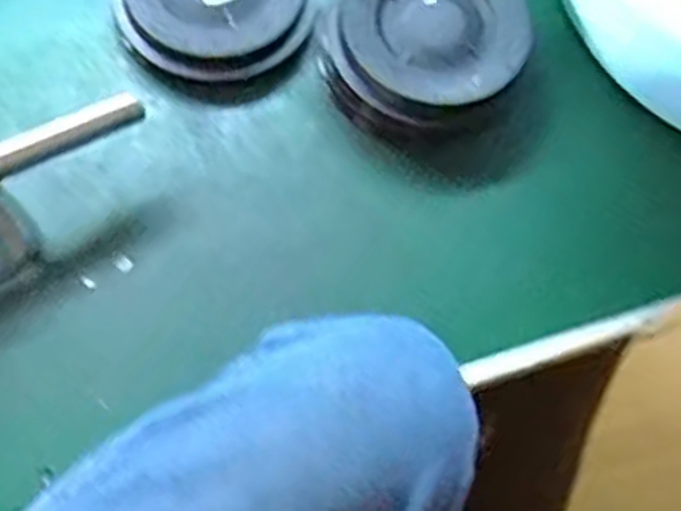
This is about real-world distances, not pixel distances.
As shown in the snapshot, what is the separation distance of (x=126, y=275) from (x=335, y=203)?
0.13m

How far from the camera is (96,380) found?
0.52m

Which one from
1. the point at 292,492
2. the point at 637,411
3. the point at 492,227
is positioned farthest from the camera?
the point at 492,227

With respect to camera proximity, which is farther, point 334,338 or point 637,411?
point 637,411

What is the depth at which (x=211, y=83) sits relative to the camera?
567 mm

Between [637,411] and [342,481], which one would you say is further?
[637,411]

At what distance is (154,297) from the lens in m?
0.53

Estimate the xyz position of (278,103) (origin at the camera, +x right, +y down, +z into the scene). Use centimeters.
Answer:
(-3.7, -9.1, 56.9)

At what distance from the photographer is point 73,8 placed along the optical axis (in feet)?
1.85

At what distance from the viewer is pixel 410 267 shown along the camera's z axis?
1.856ft

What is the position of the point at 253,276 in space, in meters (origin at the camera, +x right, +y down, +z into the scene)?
(-0.050, 0.012, 0.547)

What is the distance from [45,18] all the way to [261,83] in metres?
0.14

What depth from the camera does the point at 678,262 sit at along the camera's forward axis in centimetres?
57.3

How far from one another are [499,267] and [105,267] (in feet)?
0.75

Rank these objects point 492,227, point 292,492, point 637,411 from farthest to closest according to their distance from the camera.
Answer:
point 492,227 > point 637,411 > point 292,492

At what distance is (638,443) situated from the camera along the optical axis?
51.7 cm

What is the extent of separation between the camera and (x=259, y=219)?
1.816 ft

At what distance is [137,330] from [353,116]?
18.2cm

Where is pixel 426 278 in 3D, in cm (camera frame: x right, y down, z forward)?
(5.0, 1.3, 56.6)

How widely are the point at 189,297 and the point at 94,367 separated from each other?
6.4 cm

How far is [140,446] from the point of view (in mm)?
396

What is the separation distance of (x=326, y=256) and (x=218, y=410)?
0.19m
